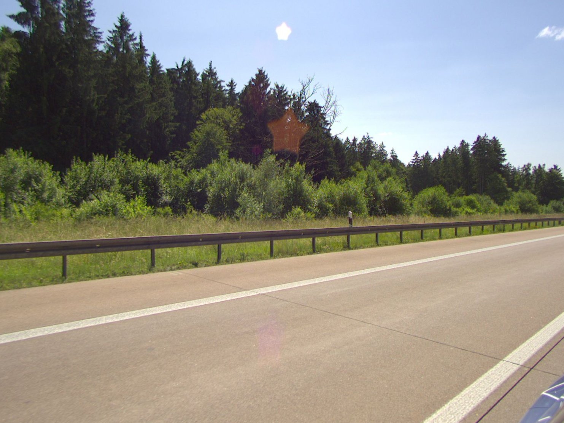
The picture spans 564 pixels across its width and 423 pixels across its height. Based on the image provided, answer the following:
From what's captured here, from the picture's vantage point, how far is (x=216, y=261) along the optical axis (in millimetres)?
9983

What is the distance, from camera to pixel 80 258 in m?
9.29

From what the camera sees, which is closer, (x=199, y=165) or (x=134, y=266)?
(x=134, y=266)

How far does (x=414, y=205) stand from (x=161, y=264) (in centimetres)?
5580

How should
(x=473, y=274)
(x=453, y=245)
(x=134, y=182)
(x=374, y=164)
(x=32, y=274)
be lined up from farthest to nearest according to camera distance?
(x=374, y=164) > (x=134, y=182) > (x=453, y=245) > (x=473, y=274) > (x=32, y=274)

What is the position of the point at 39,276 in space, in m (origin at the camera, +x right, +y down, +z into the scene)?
(-5.17, 1.34, 7.68)

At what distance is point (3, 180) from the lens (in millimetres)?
21661

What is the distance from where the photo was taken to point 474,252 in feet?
42.0

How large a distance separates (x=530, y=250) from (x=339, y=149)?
60.9m

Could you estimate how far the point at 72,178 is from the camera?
95.5 feet

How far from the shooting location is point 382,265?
9745mm

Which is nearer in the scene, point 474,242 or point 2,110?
point 474,242

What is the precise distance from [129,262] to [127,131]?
39926 mm

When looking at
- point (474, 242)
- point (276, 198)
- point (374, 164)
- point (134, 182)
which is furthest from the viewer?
point (374, 164)

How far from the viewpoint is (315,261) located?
33.7 feet

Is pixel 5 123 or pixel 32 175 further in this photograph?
pixel 5 123

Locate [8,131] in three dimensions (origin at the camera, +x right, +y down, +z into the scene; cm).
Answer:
(-3096, -875, 4024)

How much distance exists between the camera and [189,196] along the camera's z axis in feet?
131

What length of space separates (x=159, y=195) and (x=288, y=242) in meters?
28.5

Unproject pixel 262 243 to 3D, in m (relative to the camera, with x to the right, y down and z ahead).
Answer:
(-0.71, 1.12, 13.87)

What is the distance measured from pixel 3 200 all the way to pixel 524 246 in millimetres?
26798

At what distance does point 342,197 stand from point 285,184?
590cm

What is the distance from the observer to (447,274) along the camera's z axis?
8703 millimetres
